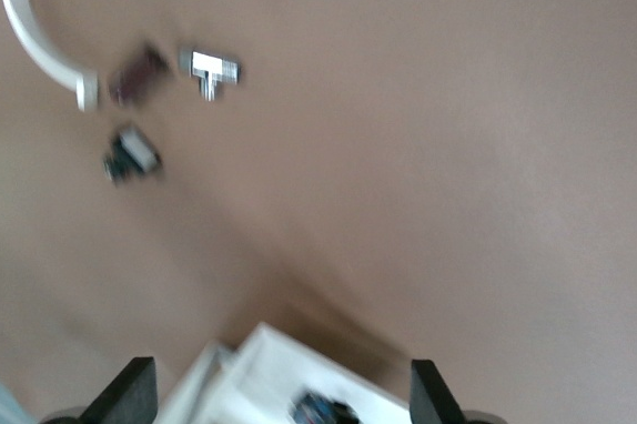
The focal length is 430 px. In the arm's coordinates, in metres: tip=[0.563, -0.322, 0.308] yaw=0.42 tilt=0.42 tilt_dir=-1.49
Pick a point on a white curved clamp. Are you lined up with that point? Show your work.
White curved clamp: pixel (76, 77)
Going straight down, the gripper lands at: (342, 140)
Gap right in the picture ≈ -0.271 m
Gap up in the picture ≈ 0.064 m
Picture right, in the arm's axes = (cos(yaw), sin(yaw)) = (cos(0.42), sin(0.42)) = (0.913, 0.408)
Picture up, in the arm's axes = (-sin(yaw), cos(yaw)) = (-0.408, 0.913)
Move = gap right × picture right + gap up × picture up = -0.271 × (0.913, 0.408) + 0.064 × (-0.408, 0.913) = (-0.274, -0.052) m
Goal = tip + move = (0.563, -0.322) + (-0.274, -0.052) = (0.289, -0.374) m
Distance to move = √((-0.274)² + (-0.052)²) = 0.279 m
Lined up (within 0.02 m)? 0.279 ≥ 0.02, so no
